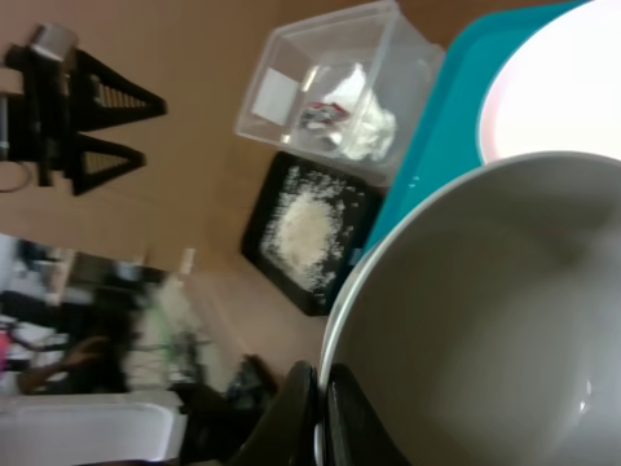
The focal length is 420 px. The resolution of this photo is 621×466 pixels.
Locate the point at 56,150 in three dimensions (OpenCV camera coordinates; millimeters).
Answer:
(-213, -69, 354)

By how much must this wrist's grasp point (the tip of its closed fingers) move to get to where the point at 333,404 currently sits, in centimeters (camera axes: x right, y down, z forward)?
(0.2, -0.4, -2.2)

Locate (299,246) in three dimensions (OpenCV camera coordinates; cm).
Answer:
(-1.6, 2.1, 64.9)

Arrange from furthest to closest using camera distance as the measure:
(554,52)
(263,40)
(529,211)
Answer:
(263,40) → (554,52) → (529,211)

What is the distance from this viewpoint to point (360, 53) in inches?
24.40

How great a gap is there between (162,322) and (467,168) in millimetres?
2931

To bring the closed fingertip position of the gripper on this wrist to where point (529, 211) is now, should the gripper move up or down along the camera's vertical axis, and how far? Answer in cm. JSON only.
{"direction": "up", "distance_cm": 4.1}

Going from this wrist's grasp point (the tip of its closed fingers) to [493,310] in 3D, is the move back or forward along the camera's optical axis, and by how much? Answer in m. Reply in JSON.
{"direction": "forward", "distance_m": 0.053}

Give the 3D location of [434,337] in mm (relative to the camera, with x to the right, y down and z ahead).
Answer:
(43, 36, 146)

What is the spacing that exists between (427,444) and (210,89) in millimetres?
901

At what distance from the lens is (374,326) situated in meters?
0.136

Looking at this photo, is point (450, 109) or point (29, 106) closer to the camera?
point (29, 106)

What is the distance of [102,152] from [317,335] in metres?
0.343

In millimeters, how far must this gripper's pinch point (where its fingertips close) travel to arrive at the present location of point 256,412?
499

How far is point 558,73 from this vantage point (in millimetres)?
377

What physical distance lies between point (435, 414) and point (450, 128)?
0.390 meters

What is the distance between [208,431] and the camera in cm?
46.4

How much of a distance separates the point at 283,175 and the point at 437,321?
2.004ft

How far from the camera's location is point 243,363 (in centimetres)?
67.5

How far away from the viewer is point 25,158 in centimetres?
35.1

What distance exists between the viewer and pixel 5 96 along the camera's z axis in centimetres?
33.4

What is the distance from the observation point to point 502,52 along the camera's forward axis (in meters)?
0.439

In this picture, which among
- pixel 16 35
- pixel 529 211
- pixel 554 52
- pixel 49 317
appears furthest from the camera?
pixel 49 317

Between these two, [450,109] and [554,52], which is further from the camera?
[450,109]

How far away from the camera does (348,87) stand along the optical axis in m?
0.577

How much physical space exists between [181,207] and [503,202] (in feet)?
2.946

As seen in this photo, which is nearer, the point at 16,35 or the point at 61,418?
the point at 61,418
